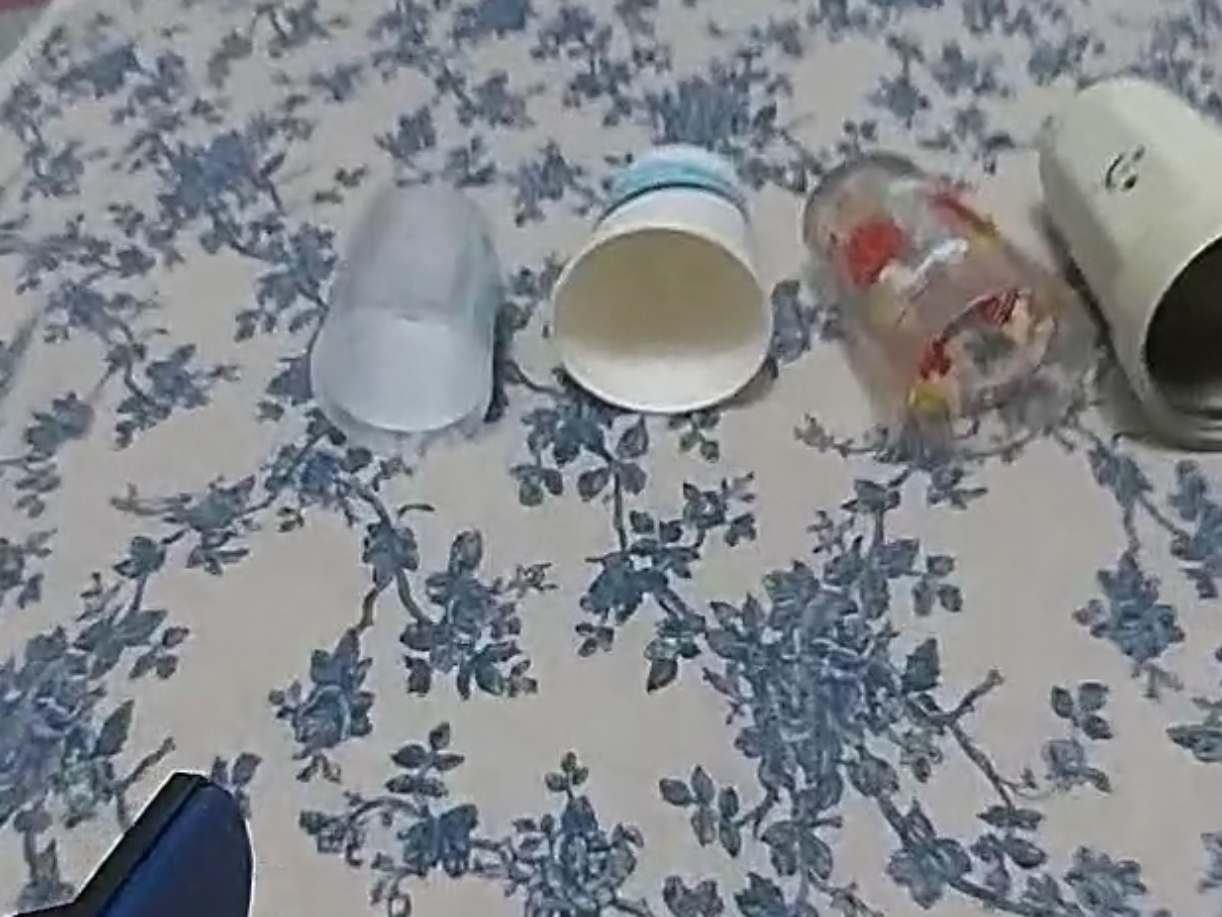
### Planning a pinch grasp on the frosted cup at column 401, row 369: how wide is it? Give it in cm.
5.7 centimeters

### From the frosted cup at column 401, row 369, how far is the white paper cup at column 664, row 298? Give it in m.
0.089 meters

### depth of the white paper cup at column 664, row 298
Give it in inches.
15.2 inches

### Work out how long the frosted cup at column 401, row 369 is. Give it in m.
0.091 meters

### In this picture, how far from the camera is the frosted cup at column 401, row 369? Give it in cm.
38.6 centimeters

